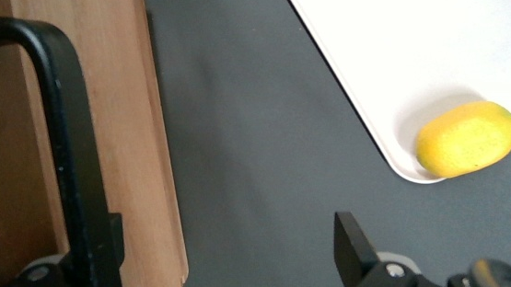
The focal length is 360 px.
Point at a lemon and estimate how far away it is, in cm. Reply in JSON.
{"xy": [470, 137], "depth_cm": 28.9}
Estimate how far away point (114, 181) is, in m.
0.180
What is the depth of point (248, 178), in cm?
39.4
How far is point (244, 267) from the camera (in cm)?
41.0
